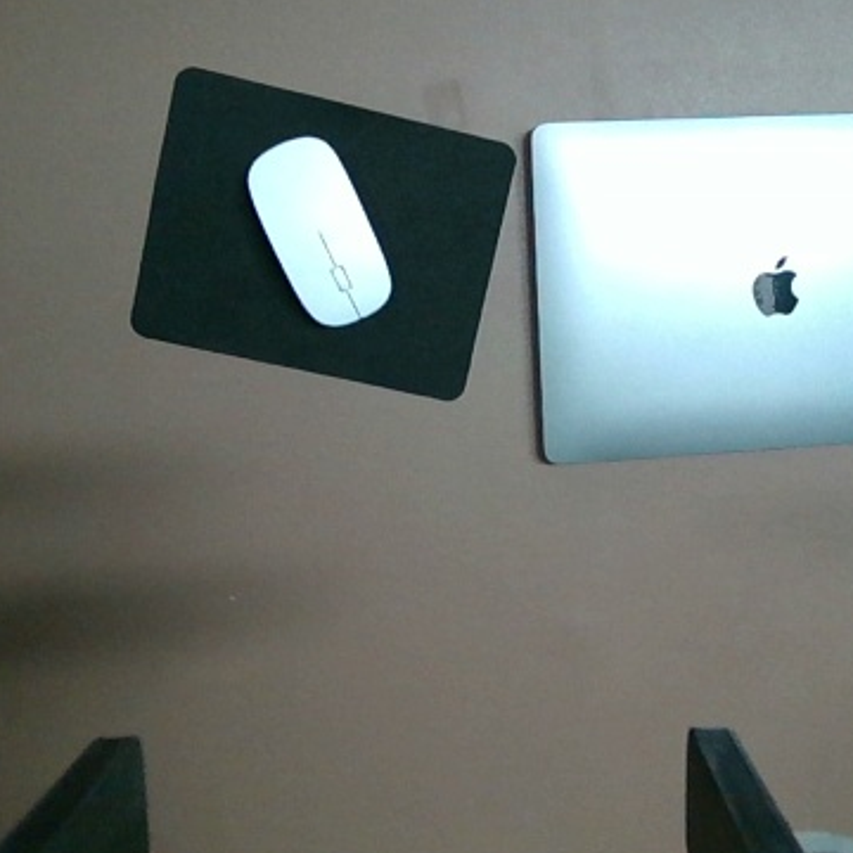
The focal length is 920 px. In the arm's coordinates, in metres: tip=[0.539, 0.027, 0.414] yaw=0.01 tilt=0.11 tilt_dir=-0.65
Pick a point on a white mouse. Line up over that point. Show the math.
White mouse: pixel (316, 223)
Where the gripper would land: (403, 403)
Gap right in the image ≈ -0.048 m
Gap up in the image ≈ 0.111 m
Image right, in the arm's axes = (cos(yaw), sin(yaw)) = (cos(0.01), sin(0.01)) = (1.000, 0.010)
Image up, in the arm's axes = (-sin(yaw), cos(yaw)) = (-0.010, 1.000)
Move = gap right × image right + gap up × image up = -0.048 × (1.000, 0.010) + 0.111 × (-0.010, 1.000) = (-0.049, 0.111) m
Goal = tip + move = (0.539, 0.027) + (-0.049, 0.111) = (0.490, 0.138) m
Distance to move = √((-0.049)² + 0.111²) = 0.121 m
Already lined up (within 0.02 m)? 0.121 ≥ 0.02, so no
